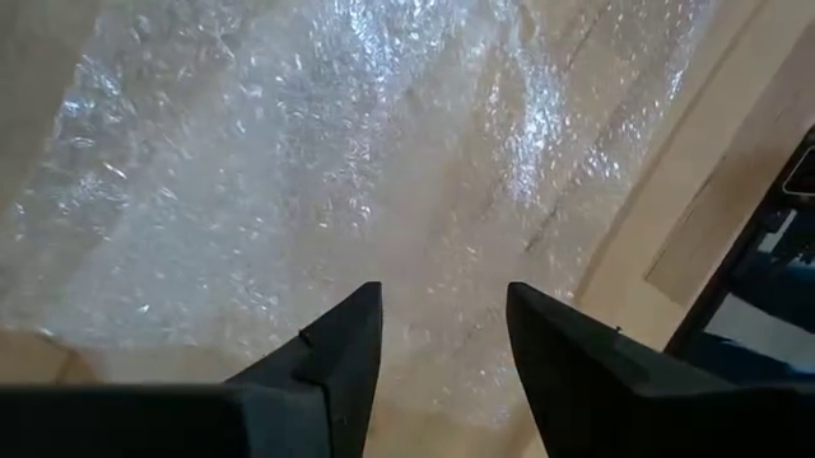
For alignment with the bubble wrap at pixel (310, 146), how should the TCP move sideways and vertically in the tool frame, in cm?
7 left, 2 up
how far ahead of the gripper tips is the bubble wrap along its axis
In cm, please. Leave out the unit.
15
